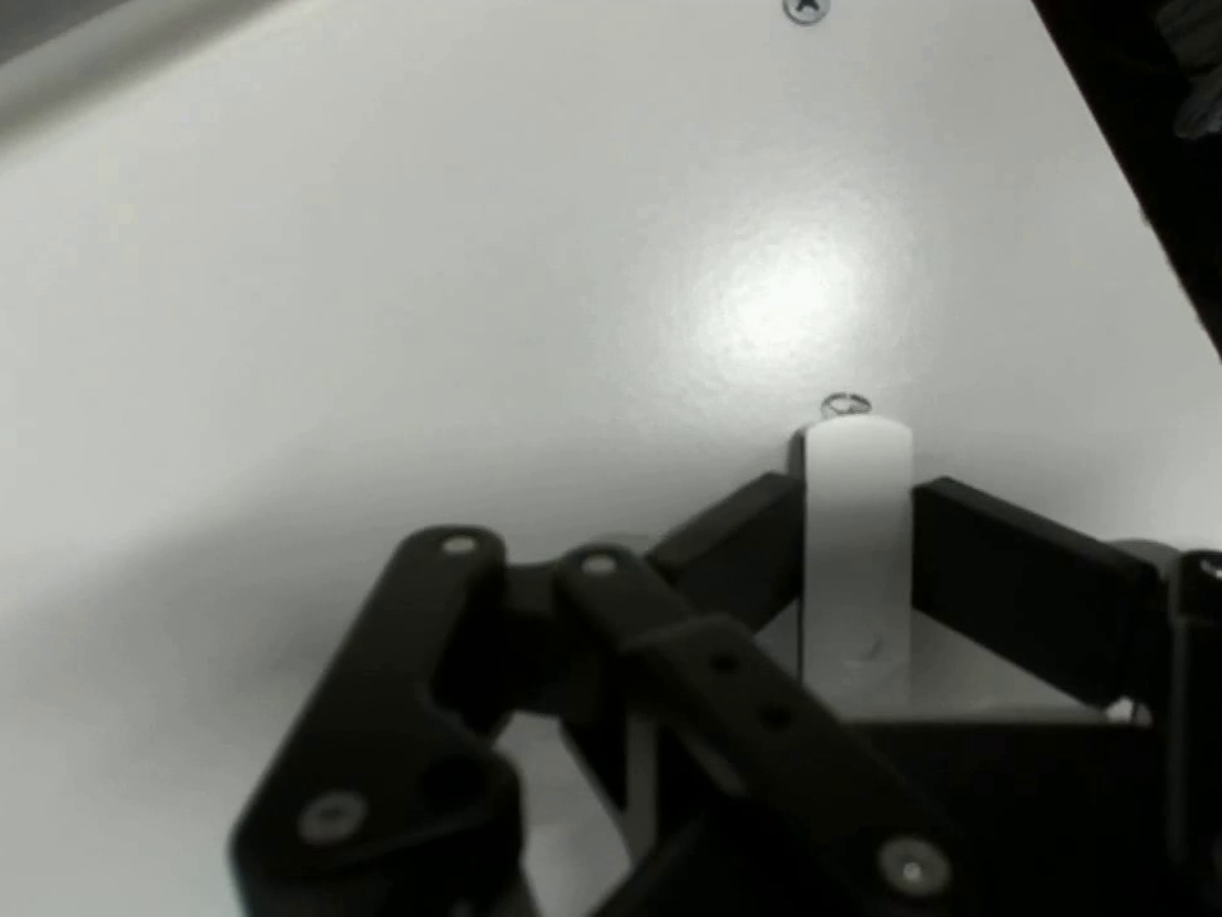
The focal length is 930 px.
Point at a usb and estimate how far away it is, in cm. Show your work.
Pixel: (856, 599)
Opposite edges: (803, 565), (912, 565)
Size in the image = 912 - 803 = 109 px
True size ~ 1.9 cm
Depth = focal length * true size / size in the image = 930 * 1.9 / 109 = 16.2 cm
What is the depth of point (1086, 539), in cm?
12.9
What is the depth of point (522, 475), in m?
0.179
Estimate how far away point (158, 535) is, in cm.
18.1
